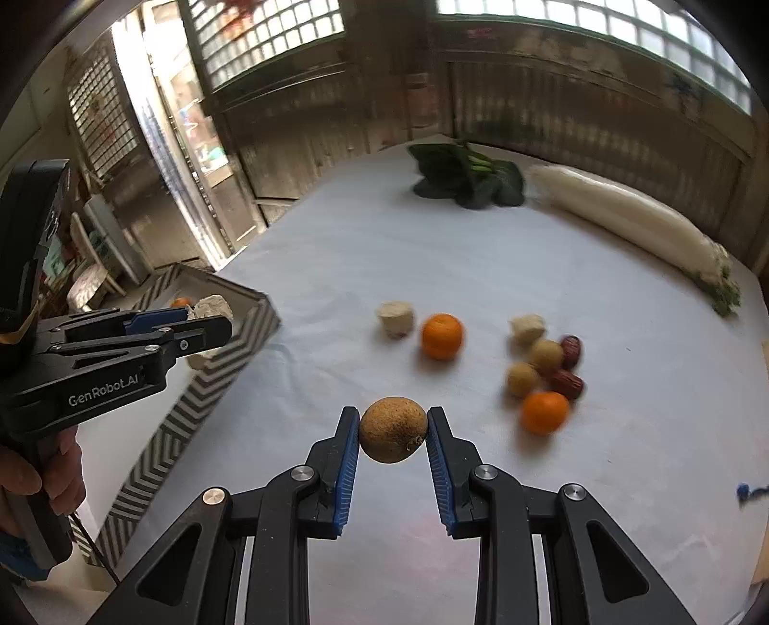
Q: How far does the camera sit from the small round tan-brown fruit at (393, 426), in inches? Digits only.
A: 4.2
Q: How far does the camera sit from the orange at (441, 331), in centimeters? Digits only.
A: 20.4
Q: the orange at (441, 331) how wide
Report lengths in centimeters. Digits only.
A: 2.9
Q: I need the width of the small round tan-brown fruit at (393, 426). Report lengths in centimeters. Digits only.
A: 2.6
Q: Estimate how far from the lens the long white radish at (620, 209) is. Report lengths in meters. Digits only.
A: 0.248
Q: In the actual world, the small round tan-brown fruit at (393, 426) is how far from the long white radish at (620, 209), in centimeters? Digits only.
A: 36.6
